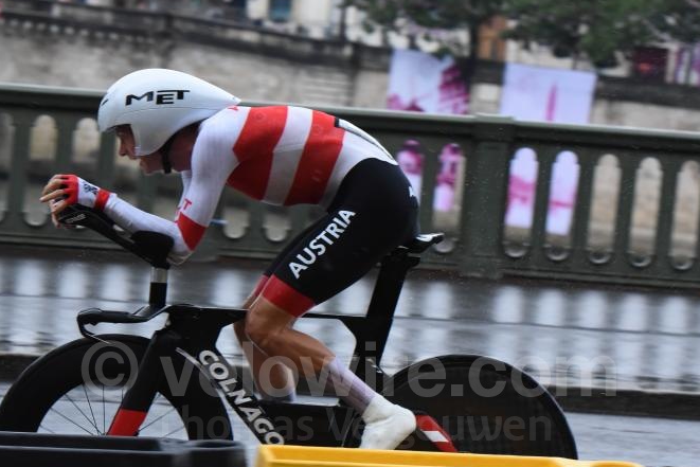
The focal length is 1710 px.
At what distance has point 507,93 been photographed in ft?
208

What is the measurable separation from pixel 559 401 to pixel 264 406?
12.3 feet

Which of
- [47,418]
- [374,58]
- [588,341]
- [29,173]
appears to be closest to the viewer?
[47,418]

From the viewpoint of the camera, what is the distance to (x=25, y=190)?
11.7m

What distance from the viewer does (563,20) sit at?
199 ft

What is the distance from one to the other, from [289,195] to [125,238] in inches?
20.4

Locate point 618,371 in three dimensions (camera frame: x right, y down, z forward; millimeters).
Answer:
(1381, 707, 8788)

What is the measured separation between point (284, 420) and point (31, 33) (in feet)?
205

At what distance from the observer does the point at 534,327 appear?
10011 mm

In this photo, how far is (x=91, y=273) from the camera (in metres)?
11.0

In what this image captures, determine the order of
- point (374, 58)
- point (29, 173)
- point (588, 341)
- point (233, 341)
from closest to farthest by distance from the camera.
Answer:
point (233, 341) < point (588, 341) < point (29, 173) < point (374, 58)

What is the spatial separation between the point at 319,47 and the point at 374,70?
7.89ft

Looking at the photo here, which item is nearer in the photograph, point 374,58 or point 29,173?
point 29,173

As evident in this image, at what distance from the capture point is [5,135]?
11911 millimetres

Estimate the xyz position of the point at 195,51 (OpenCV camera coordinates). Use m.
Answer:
(-6.07, -7.15, 66.83)

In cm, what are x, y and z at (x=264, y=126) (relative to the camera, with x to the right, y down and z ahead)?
(-24, -30, 484)

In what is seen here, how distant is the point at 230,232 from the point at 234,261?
0.78 feet

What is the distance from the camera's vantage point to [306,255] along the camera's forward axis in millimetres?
4903

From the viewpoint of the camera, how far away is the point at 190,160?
4903 mm

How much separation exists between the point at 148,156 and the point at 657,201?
7.81m

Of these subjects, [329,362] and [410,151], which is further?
[410,151]

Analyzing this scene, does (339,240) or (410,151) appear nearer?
(339,240)

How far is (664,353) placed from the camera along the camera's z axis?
9458mm
